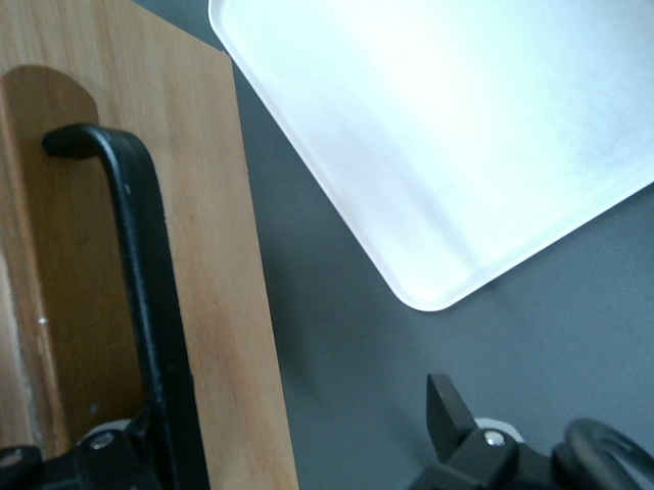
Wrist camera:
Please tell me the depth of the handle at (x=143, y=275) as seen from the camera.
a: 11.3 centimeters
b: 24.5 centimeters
a

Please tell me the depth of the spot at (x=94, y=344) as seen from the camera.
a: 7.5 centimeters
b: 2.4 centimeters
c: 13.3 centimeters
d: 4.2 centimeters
c

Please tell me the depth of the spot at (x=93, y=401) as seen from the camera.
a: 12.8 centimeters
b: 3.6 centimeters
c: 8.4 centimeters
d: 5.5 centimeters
a

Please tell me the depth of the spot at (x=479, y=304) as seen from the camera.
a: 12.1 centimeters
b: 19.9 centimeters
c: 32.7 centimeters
c

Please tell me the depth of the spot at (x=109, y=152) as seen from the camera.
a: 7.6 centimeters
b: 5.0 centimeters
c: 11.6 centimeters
c

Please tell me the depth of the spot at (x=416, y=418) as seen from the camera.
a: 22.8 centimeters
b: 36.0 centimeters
b

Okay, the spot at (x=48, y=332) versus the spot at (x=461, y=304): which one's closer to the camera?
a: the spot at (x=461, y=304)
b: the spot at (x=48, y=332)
b

